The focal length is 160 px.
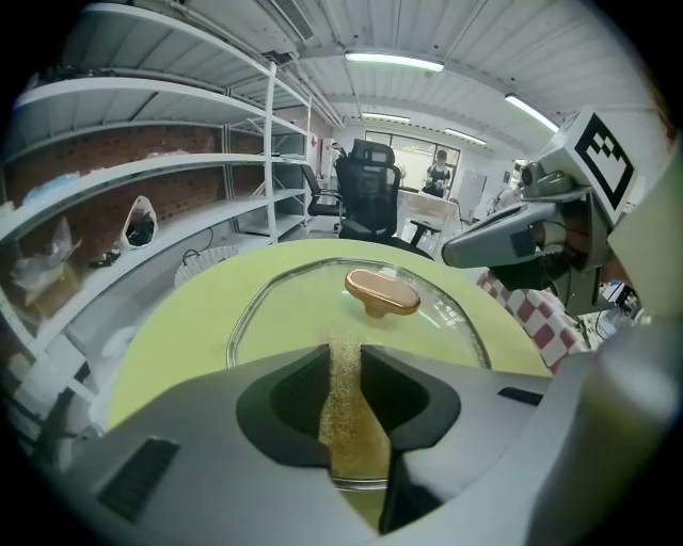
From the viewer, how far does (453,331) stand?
0.623 ft

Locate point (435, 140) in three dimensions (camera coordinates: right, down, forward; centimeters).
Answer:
(325.4, -452.4, 427.9)

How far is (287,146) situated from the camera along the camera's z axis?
2.071 m

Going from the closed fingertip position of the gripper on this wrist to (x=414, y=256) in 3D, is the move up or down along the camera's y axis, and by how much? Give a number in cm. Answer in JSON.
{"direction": "up", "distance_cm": 8.5}

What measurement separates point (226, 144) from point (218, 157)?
2.878 ft

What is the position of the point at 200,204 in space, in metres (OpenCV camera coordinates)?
(-1.466, -0.671, 1.274)

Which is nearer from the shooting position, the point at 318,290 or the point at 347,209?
the point at 318,290

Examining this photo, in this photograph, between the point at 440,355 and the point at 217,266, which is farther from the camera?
the point at 217,266

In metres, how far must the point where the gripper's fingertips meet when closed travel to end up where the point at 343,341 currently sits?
0.008

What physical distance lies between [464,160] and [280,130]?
244.27 inches

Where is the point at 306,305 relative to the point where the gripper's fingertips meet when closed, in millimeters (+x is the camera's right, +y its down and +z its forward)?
(-57, -4, 103)

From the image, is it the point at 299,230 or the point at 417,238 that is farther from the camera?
the point at 299,230

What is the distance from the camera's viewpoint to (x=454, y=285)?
28.3cm

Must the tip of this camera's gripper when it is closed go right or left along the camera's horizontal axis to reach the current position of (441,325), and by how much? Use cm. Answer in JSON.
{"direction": "right", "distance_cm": 12.9}

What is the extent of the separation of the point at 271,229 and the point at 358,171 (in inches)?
45.16

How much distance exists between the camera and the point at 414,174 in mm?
5084

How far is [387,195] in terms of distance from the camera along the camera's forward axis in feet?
3.731

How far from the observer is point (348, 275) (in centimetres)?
15.7

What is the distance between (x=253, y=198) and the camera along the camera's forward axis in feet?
5.012

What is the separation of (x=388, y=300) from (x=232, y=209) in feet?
4.932

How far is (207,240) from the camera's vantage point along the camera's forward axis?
141.0 centimetres

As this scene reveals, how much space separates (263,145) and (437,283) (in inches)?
111.81

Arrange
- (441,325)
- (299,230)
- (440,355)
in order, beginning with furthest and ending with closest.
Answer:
1. (299,230)
2. (441,325)
3. (440,355)

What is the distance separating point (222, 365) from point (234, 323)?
2.19 inches

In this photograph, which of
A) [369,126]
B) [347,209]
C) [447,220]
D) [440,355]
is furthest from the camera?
[369,126]

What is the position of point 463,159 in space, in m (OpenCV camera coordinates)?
(4.324, -3.944, 4.304)

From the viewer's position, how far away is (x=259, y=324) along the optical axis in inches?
6.91
